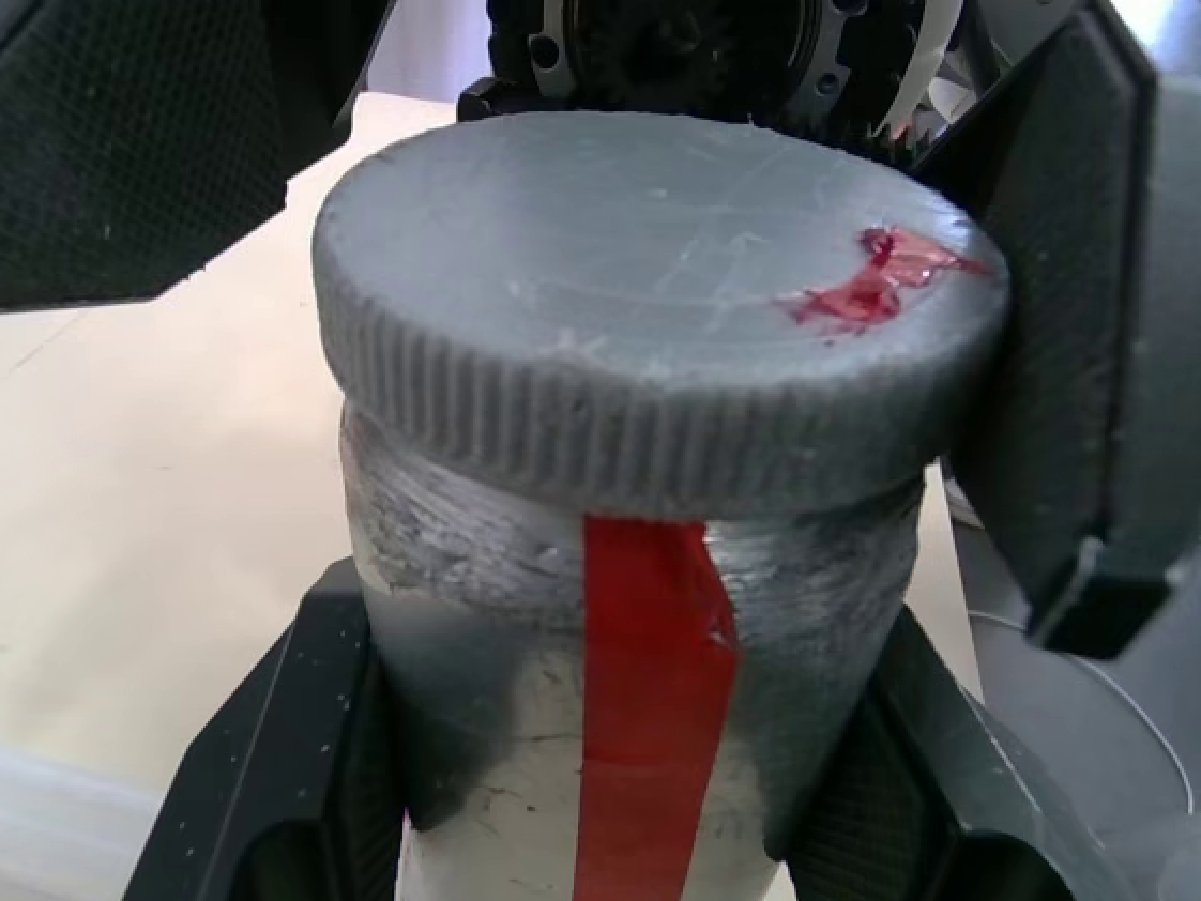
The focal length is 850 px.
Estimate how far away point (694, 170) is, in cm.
6.8
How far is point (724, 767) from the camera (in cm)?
6.2
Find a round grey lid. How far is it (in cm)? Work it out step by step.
Location: (596, 245)
Endpoints: (318, 286), (992, 347)
Size in pixels = √((992 - 318)² + (347 - 286)²) = 677 px
Actual size ≈ 4.4 cm
Depth = focal length × actual size / size in pixels = 850 × 4.4 / 677 = 5.5 cm
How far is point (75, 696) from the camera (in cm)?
24.3
